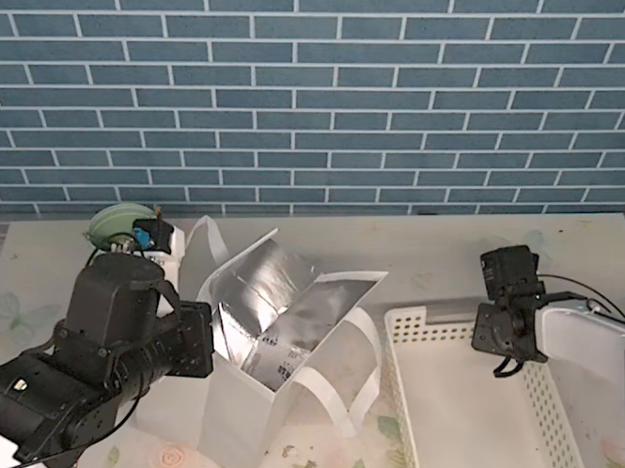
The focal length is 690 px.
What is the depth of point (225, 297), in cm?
101.7
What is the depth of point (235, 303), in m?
1.004
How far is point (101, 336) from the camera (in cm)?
51.2
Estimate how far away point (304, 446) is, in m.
0.960
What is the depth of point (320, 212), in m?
1.268
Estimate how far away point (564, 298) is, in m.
0.779
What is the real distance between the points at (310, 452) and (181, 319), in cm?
40.1
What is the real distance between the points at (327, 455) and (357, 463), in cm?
4.3
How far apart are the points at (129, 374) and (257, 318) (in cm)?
48.4
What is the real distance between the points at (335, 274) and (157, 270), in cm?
31.3
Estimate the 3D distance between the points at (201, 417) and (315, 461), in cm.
17.8
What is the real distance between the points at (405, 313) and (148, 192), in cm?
51.5
